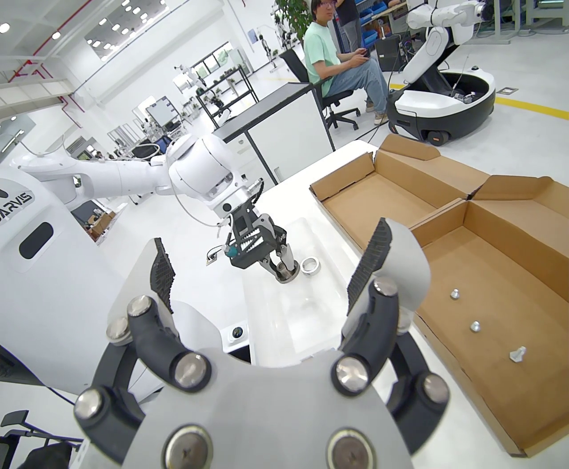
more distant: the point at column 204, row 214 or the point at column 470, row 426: point at column 204, row 214
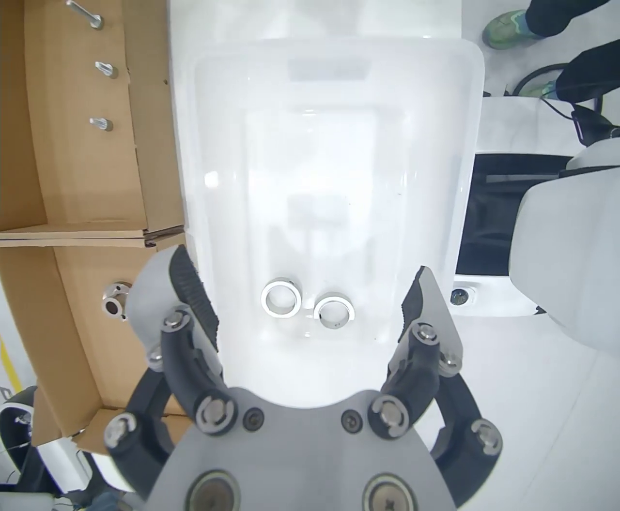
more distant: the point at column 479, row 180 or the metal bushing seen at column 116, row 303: point at column 479, row 180
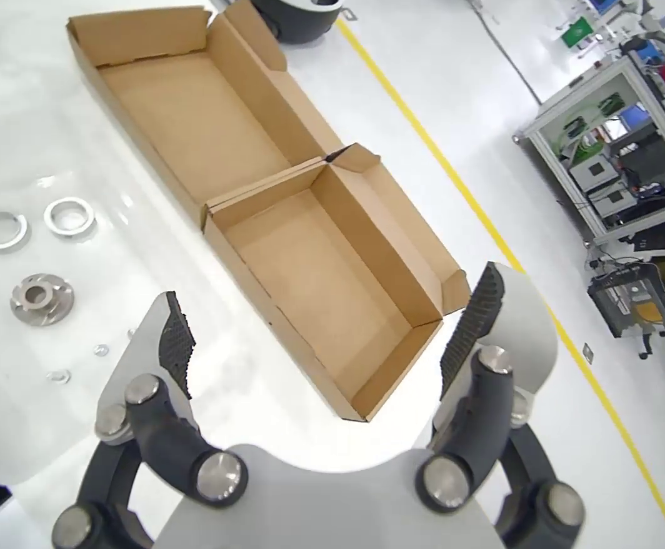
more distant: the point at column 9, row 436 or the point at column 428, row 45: point at column 428, row 45
